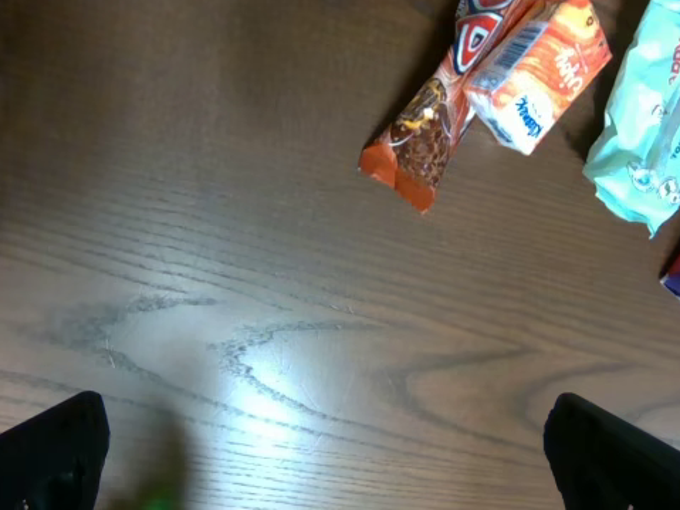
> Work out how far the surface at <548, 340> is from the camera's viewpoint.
33.2 cm
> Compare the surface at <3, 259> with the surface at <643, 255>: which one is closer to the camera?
The surface at <3, 259>
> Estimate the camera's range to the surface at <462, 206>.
29.6 cm
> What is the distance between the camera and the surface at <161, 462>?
30.2 cm
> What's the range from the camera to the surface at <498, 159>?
29.3 cm
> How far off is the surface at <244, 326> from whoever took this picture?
28.9 cm
